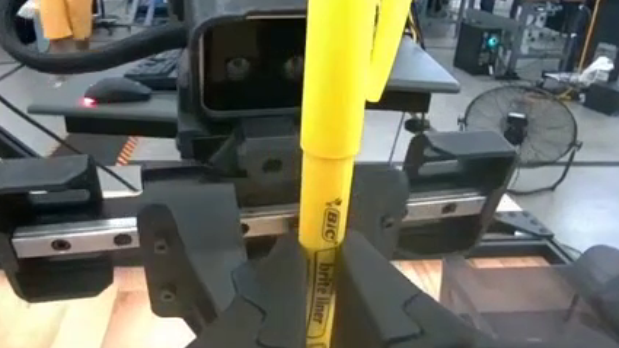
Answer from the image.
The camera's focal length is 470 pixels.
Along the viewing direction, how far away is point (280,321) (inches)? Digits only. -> 2.6
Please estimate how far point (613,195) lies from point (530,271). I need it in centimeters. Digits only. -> 268.8
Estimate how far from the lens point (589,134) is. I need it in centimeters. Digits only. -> 366.4
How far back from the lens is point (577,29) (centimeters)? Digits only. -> 423.6
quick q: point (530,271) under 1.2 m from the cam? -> yes
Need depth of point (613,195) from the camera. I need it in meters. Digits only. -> 2.792
